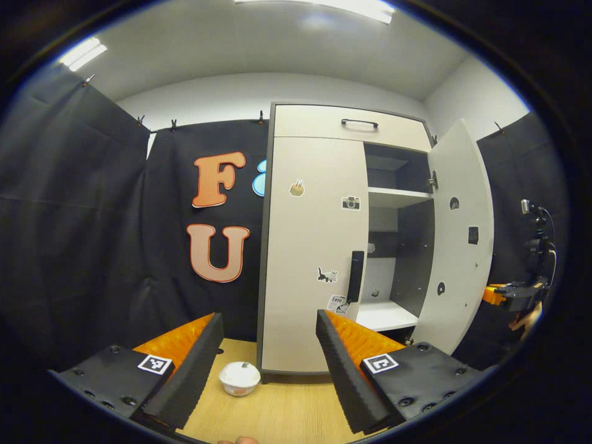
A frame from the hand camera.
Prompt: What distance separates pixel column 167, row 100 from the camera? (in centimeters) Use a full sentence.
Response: Along the camera's viewing axis, pixel column 167, row 100 is 154.0 cm out.

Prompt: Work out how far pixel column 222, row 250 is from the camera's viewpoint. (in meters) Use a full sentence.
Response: In camera coordinates, pixel column 222, row 250 has a depth of 0.997 m.

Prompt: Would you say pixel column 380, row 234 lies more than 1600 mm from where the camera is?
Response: no

